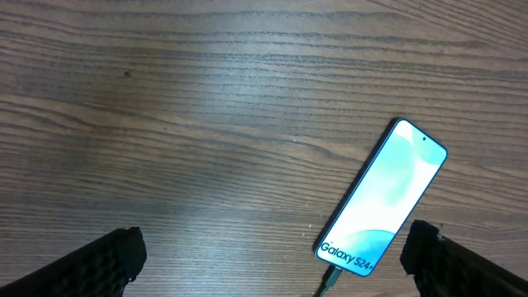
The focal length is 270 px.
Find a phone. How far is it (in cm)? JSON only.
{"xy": [407, 157], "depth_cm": 25.6}
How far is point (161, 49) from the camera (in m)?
0.19
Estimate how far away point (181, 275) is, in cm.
23.9
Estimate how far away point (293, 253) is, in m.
0.26
